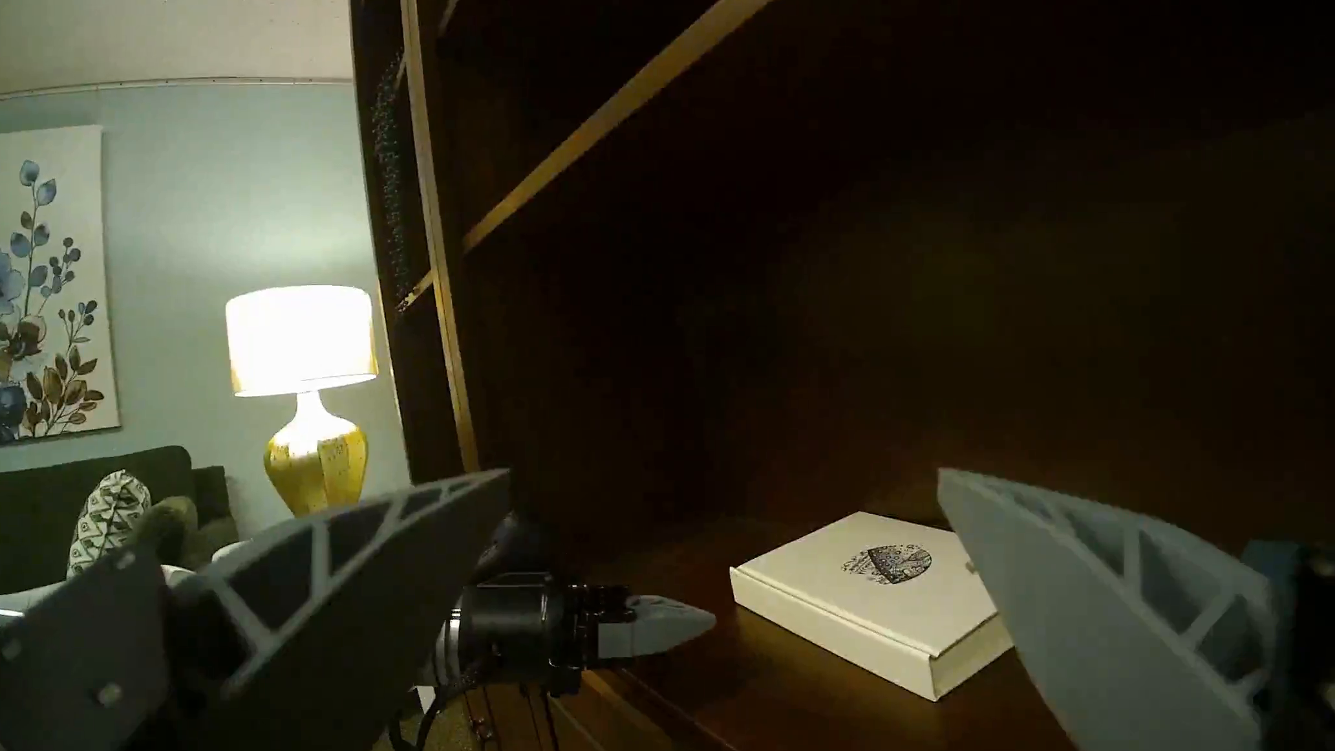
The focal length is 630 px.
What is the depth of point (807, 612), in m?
0.462
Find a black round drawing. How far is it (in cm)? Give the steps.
Location: (898, 563)
Opposite edges: (841, 567), (931, 562)
Span in the image = √((931 − 841)² + (567 − 562)²) = 90 px
True span ≈ 7.3 cm
Distance = focal length × true span / span in the image = 630 × 7.3 / 90 = 51.1 cm
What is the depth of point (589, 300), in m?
0.797
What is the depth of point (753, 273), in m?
0.738
